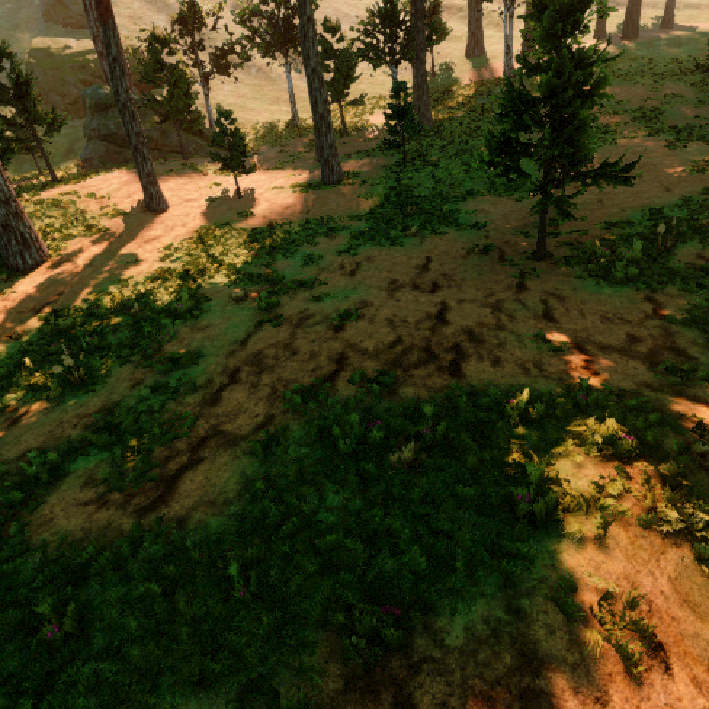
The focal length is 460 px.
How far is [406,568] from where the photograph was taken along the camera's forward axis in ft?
15.7

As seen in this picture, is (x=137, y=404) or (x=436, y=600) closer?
(x=436, y=600)

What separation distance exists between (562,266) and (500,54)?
1265 inches

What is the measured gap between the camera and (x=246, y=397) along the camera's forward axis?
8157mm

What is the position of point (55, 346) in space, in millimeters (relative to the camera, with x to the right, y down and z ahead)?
(-7251, -191, 10923)

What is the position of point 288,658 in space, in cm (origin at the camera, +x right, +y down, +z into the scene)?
(-62, 282, 428)

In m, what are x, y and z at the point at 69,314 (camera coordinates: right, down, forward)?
(-7.76, -1.08, 12.24)

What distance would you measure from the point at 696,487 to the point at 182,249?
1509 cm

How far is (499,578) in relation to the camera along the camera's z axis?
4597 millimetres

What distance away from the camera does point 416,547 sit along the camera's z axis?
15.9 ft

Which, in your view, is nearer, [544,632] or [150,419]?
[544,632]

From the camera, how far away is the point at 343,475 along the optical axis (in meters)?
6.08

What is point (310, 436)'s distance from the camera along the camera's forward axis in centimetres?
680

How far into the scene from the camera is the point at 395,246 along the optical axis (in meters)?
15.5

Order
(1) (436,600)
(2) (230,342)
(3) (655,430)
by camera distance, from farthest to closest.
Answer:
(2) (230,342), (3) (655,430), (1) (436,600)

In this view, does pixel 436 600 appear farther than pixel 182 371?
No

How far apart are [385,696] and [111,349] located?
961 cm

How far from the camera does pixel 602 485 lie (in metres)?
5.33

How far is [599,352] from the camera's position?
8.30 m

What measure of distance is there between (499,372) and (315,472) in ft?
11.3

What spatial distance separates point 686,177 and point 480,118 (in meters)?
12.1

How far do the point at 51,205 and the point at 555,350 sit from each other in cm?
1869

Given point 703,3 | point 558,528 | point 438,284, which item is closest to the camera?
point 558,528
